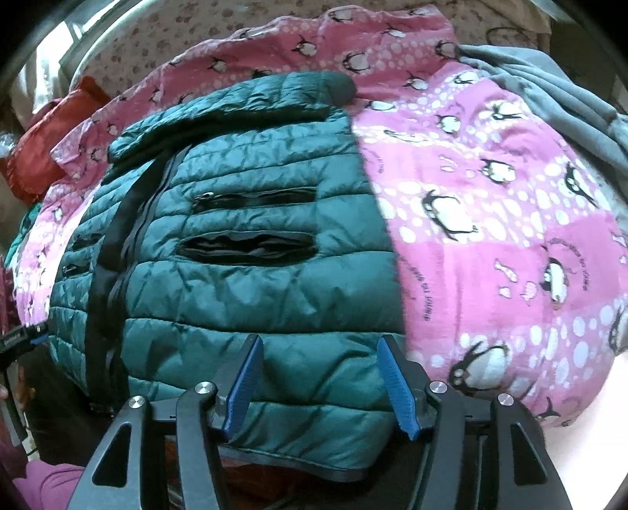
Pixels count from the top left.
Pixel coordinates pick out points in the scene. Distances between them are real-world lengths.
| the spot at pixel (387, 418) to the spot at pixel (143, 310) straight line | 18.0 cm. |
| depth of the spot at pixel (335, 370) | 12.1 cm. |
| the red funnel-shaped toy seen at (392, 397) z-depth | No red funnel-shaped toy in view. |
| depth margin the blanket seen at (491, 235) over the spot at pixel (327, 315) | 3.4 cm. |
